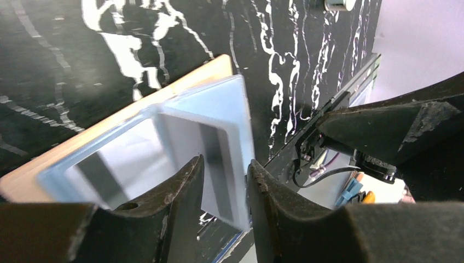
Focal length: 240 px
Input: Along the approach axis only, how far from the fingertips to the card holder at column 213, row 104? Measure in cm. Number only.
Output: 4.6
